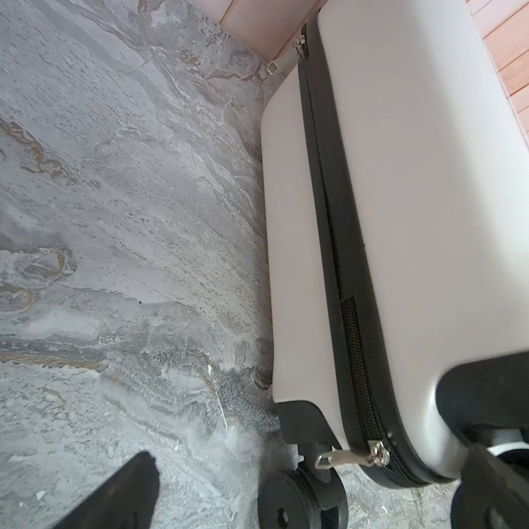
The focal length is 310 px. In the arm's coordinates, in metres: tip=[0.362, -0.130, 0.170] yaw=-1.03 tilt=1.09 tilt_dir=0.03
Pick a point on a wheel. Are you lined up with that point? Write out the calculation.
Wheel: at (289, 513)
Where the gripper would land, going straight down: (134, 454)
Error right in the picture: about 0.096 m
Error up in the picture: about -0.038 m
Picture right, in the arm's axes = (cos(yaw), sin(yaw)) = (cos(-1.03), sin(-1.03)) = (0.515, -0.857)
Picture up, in the arm's axes = (-sin(yaw), cos(yaw)) = (0.857, 0.515)
Move = error right * picture right + error up * picture up = 0.096 * (0.515, -0.857) + (-0.038) * (0.857, 0.515) = (0.017, -0.102) m
Target = tip + move = (0.362, -0.130) + (0.017, -0.102) = (0.379, -0.232) m
Length of the move = sqrt(0.017^2 + (-0.102)^2) = 0.103 m
Lined up (within 0.02 m)? 0.103 >= 0.02, so no
